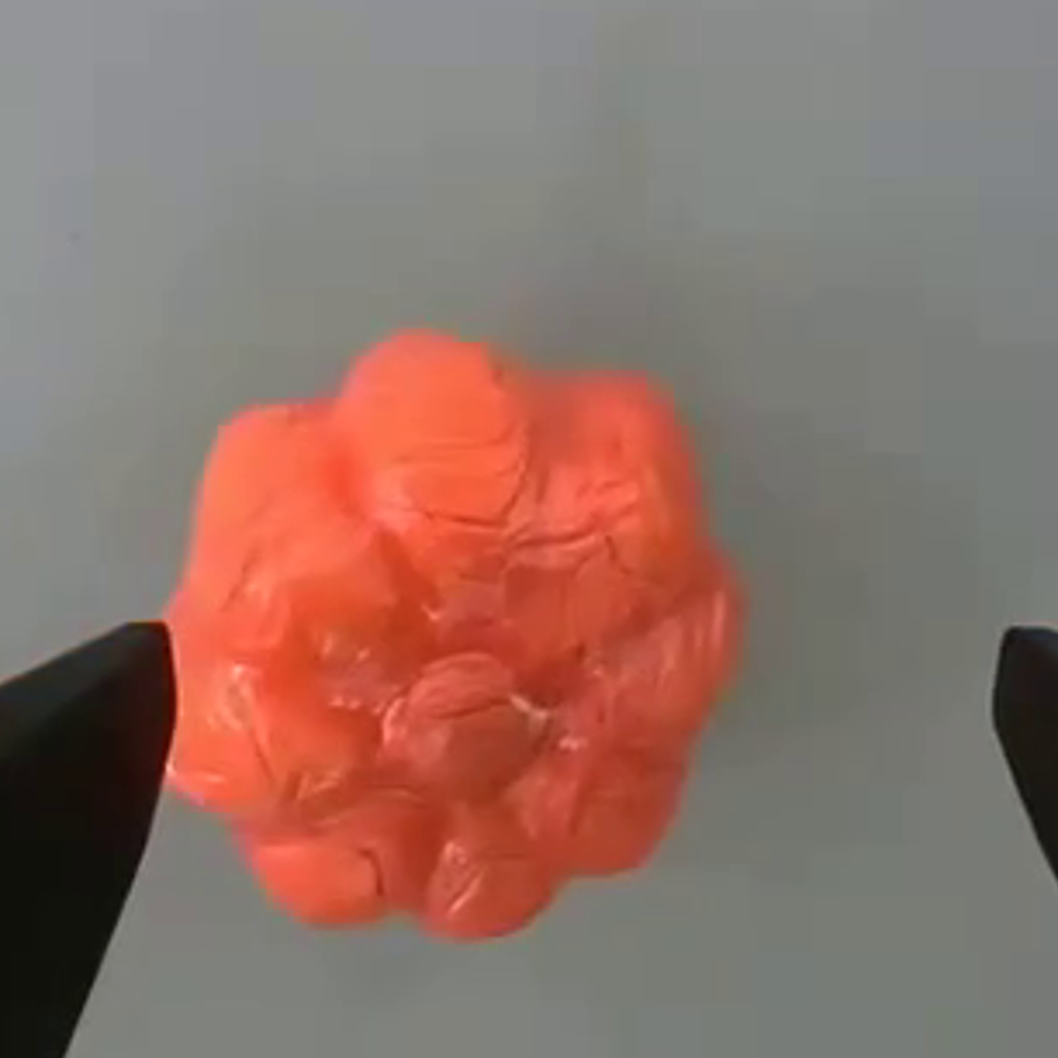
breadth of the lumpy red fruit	6.0 cm
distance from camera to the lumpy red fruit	11.8 cm
